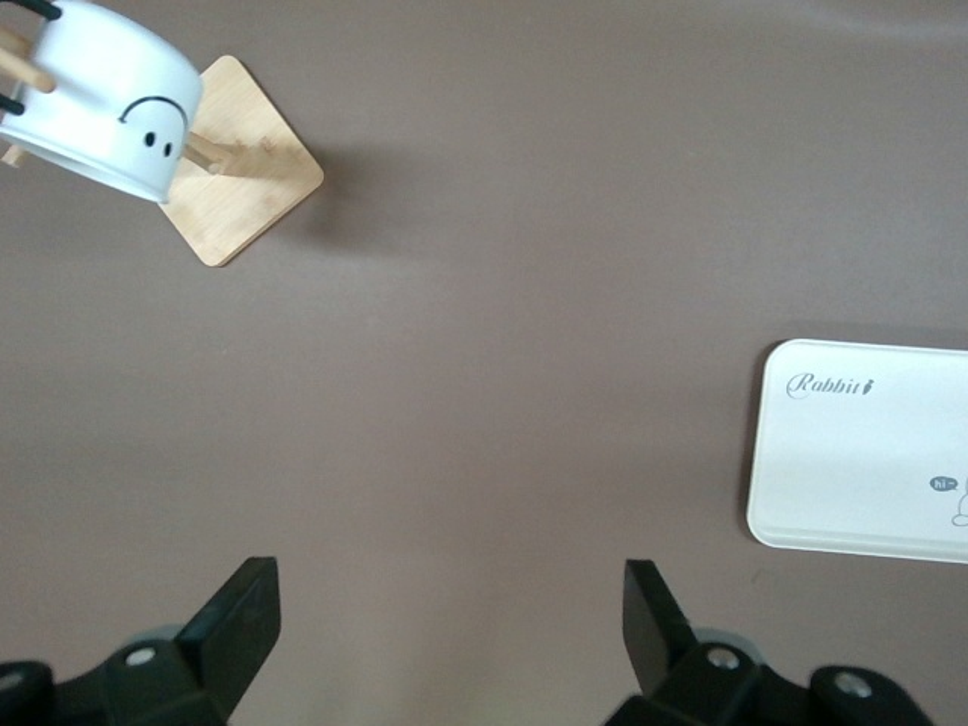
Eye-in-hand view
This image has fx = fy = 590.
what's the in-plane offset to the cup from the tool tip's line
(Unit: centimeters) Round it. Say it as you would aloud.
left twenty centimetres, then up eighteen centimetres
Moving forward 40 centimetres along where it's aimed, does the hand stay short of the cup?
no
